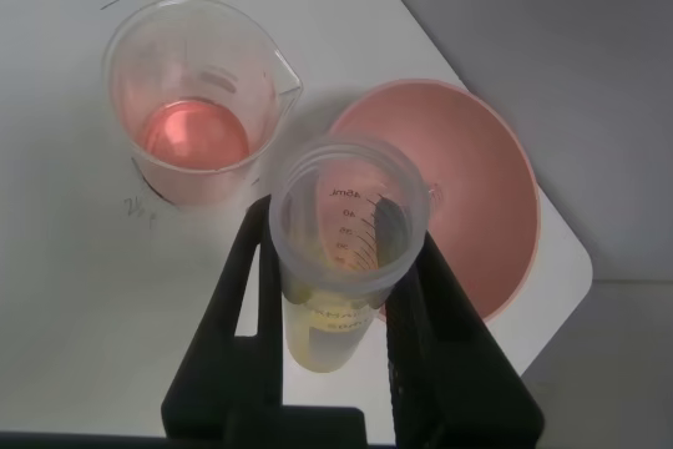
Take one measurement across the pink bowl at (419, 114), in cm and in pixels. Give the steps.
Physical size ≈ 14.1 cm
Edge pixels: (384, 85), (530, 265)
Apparent size = √((530 − 384)² + (265 − 85)²) = 232 px
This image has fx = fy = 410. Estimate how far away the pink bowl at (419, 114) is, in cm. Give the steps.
Distance from the camera = focal length × physical size ÷ apparent size = 410 × 14.1 ÷ 232 = 24.9 cm
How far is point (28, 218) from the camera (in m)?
0.243
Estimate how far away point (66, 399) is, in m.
0.238
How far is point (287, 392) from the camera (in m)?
0.273
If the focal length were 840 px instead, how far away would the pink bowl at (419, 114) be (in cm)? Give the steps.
Distance from the camera = focal length × physical size ÷ apparent size = 840 × 14.1 ÷ 232 = 51.1 cm
